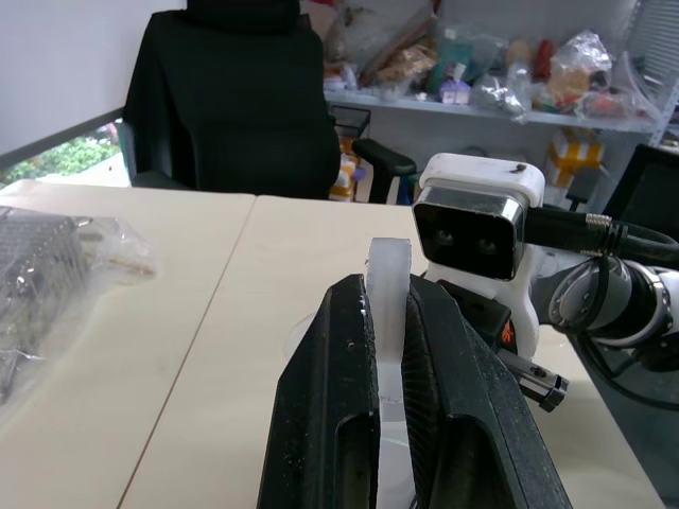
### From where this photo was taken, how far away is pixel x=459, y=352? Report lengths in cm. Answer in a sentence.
Relative to the camera, pixel x=459, y=352 sits at a depth of 6.8 cm.

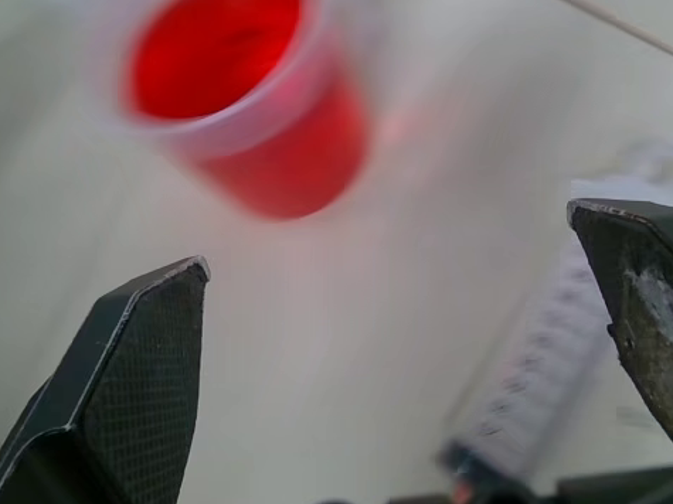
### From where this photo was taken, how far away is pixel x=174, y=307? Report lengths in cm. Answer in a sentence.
Relative to the camera, pixel x=174, y=307 sits at a depth of 8.8 cm.

